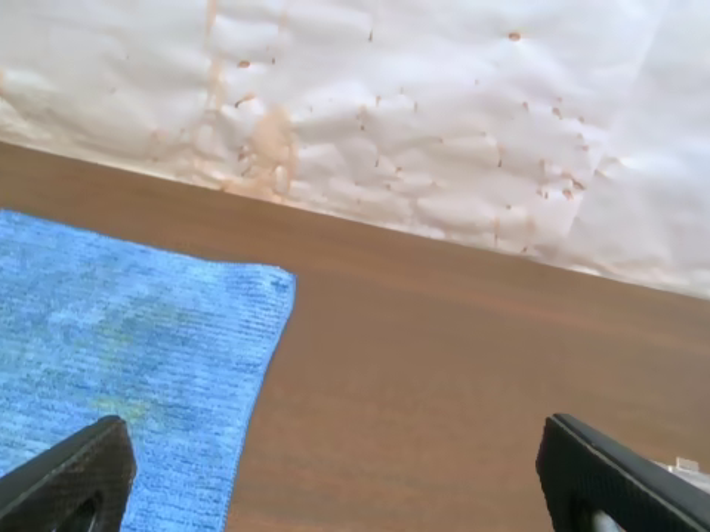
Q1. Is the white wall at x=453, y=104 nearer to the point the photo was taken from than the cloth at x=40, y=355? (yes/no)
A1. no

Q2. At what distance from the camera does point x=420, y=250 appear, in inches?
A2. 23.0 inches

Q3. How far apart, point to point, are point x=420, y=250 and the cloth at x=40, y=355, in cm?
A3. 40.9 centimeters

